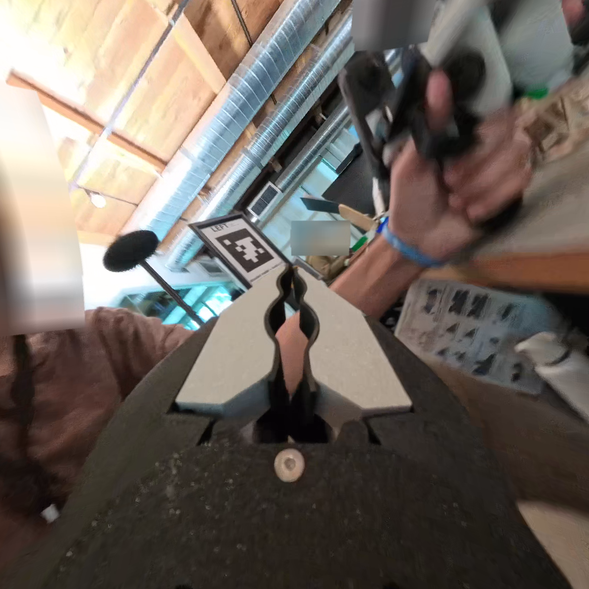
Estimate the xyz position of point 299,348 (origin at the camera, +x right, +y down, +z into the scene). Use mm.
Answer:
(6, 68, 311)

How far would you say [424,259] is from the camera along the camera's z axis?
216 millimetres

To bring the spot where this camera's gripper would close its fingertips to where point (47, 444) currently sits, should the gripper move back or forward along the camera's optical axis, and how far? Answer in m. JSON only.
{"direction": "forward", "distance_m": 0.098}

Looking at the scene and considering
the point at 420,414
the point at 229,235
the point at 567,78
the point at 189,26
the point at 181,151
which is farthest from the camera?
the point at 181,151

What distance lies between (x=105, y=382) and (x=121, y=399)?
0.030 metres

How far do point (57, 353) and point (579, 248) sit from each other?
0.458 meters

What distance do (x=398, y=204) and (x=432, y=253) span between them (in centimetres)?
5.1

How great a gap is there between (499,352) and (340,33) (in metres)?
4.408

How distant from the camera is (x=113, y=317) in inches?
14.04

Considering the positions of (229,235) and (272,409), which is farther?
(229,235)

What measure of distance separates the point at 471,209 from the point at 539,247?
5.5cm

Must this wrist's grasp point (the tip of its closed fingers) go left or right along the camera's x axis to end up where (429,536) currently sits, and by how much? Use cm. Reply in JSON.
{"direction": "right", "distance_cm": 2.3}

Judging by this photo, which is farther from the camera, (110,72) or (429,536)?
(110,72)

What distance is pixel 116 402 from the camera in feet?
1.008

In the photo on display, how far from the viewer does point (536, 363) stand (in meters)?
0.148

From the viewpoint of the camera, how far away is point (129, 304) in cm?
327.2

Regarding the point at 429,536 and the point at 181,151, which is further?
the point at 181,151

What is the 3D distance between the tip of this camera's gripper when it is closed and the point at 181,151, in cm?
338.9

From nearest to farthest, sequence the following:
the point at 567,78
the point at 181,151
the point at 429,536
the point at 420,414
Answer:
the point at 429,536 → the point at 420,414 → the point at 567,78 → the point at 181,151

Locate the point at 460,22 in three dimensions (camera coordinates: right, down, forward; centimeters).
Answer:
(8.6, -14.2, 12.9)

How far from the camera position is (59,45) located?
6.083 ft

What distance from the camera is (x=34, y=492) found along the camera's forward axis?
233 millimetres

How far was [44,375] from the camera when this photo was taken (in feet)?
0.905

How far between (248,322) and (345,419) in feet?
0.152

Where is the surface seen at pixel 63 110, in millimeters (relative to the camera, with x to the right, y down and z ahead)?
(-1907, -1519, 2044)

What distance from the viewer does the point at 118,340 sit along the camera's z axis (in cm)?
34.4

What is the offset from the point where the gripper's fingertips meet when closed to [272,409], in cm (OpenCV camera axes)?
(-2.0, 12.1, 7.5)
